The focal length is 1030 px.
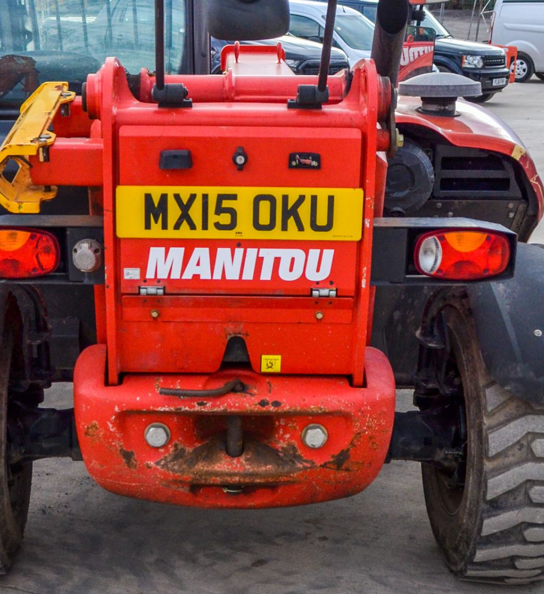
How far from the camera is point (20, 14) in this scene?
4.45 metres

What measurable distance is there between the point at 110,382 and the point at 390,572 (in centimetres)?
119

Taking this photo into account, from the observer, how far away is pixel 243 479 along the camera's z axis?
2731 millimetres

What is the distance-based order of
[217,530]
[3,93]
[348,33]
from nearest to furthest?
[217,530] < [3,93] < [348,33]

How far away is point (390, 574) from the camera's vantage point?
3325mm

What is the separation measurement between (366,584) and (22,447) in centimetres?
113

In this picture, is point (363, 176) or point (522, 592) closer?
point (363, 176)

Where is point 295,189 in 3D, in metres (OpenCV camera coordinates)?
(0.06, -0.26, 2.52)

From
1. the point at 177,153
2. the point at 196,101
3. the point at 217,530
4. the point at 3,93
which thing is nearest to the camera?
the point at 177,153

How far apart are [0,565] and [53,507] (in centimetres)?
61

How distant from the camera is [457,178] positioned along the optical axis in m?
4.47

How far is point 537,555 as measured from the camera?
10.0ft

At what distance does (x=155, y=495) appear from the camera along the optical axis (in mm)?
2818

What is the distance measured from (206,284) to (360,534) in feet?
4.50

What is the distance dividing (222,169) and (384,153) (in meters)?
0.61

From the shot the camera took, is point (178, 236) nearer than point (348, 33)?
Yes

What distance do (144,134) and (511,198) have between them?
247 centimetres

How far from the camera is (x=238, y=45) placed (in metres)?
4.57

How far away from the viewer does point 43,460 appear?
163 inches

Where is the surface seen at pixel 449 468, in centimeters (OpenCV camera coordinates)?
(54, 52, 324)

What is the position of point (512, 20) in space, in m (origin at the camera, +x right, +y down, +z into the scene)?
(5.40, -6.19, 22.85)

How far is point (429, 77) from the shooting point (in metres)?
4.56

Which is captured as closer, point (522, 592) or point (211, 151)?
point (211, 151)
